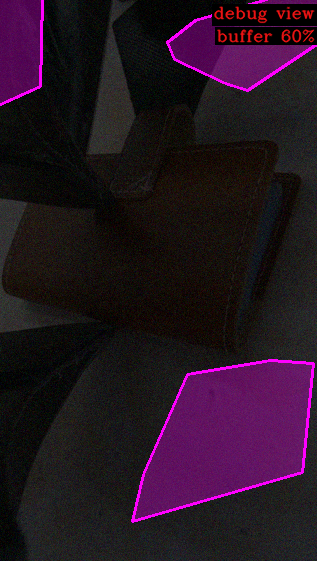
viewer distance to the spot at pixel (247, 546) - 98 millimetres
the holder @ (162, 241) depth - 134 millimetres
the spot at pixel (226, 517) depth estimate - 103 millimetres
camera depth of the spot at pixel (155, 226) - 137 millimetres
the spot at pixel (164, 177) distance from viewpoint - 145 millimetres
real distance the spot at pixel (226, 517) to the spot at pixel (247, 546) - 8 millimetres
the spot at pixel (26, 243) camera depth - 166 millimetres
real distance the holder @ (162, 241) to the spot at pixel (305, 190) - 67 millimetres
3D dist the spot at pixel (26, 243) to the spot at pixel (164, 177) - 66 millimetres
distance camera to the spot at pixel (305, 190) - 158 millimetres
